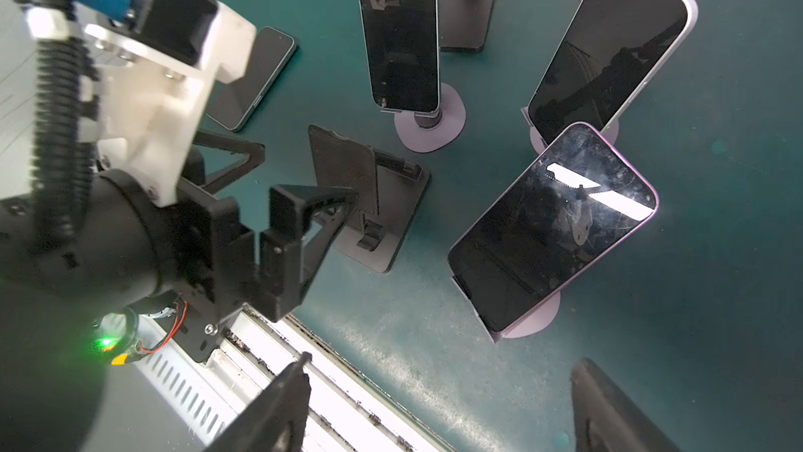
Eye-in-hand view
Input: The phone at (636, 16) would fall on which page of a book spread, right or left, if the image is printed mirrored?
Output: Left.
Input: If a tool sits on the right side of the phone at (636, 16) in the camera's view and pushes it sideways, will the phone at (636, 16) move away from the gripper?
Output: No.
